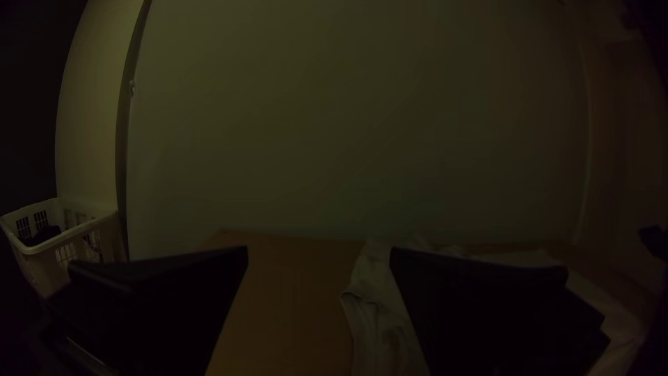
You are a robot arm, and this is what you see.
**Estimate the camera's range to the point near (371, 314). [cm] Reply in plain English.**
28.8 centimeters or so.

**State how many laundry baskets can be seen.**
There is one laundry basket.

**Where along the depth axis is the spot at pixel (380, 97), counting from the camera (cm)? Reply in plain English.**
About 52.0 centimeters.

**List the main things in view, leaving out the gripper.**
Laundry basket, pale cloth, brown tabletop, wall

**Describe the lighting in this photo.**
The scene is very dim, with most of it in deep shadow.

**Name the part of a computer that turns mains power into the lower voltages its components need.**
The power supply unit

